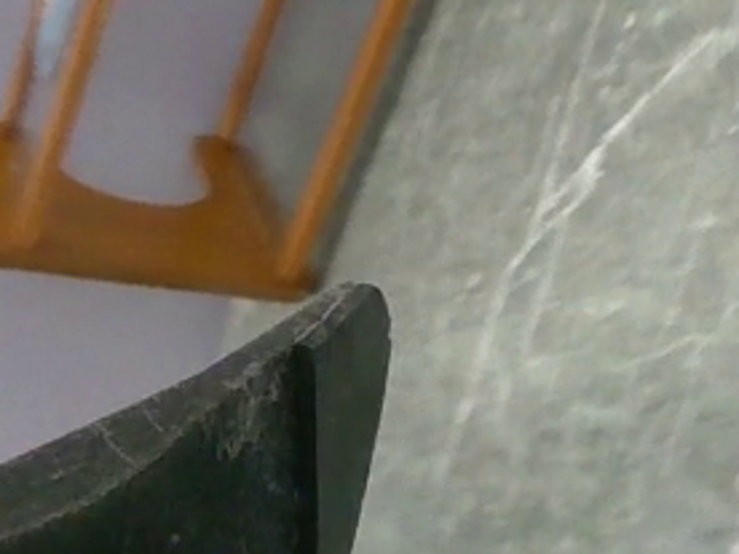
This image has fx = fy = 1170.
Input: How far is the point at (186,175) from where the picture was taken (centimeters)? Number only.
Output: 80.3
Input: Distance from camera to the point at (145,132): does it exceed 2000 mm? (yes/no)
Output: No.
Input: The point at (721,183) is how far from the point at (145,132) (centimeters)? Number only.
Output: 48.8
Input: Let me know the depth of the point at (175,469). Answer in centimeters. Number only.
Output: 9.7
